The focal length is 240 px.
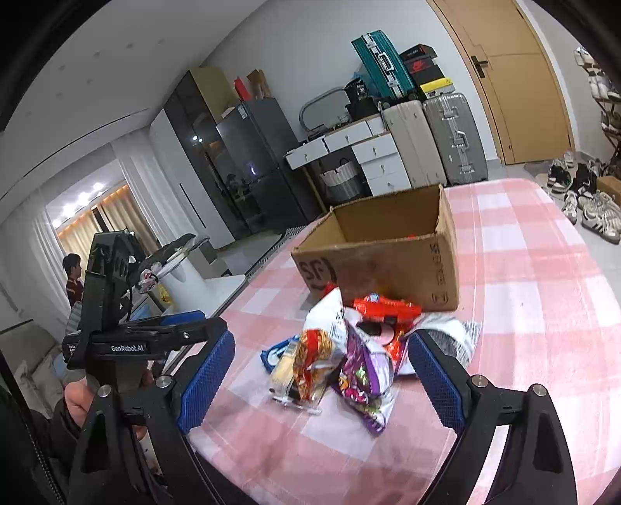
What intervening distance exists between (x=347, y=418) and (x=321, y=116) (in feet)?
8.823

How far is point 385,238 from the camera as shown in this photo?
0.431 meters

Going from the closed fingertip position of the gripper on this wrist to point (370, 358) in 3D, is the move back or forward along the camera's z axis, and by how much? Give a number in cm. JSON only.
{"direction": "forward", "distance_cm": 5.1}

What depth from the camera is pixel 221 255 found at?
3456mm

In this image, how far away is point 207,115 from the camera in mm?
2290

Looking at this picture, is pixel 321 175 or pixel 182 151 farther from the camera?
pixel 182 151

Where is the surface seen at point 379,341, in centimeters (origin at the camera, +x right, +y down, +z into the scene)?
(6.2, 7.6, 24.0)

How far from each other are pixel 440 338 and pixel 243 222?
3.374 metres

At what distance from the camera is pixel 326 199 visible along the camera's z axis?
2524mm

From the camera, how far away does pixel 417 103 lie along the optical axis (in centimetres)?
141.1

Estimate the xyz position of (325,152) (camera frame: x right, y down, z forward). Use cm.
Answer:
(3.9, -106.2, 198.3)

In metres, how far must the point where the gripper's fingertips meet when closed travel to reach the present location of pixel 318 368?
0.103

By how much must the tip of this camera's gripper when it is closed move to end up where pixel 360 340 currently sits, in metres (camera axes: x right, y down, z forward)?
(0.033, 0.024, 0.066)

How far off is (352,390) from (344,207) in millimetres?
330

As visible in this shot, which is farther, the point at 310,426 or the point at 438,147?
the point at 438,147

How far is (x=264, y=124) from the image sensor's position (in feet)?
7.017

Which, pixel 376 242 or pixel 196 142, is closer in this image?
pixel 376 242

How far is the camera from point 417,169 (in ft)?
5.737

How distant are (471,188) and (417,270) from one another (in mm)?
438

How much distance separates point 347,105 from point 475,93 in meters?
1.335

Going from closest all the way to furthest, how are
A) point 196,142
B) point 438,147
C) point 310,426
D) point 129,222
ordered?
point 310,426 → point 438,147 → point 196,142 → point 129,222

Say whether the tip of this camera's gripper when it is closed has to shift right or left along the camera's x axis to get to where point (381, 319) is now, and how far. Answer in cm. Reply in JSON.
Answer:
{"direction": "right", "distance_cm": 6.1}

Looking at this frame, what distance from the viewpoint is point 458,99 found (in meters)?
1.213

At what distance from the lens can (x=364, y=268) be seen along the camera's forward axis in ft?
0.927

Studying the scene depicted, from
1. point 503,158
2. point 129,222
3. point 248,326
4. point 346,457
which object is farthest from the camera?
point 129,222

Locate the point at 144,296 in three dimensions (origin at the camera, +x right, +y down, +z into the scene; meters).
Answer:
(-1.091, 0.165, 1.169)

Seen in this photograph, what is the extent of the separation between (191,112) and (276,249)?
7.492 feet
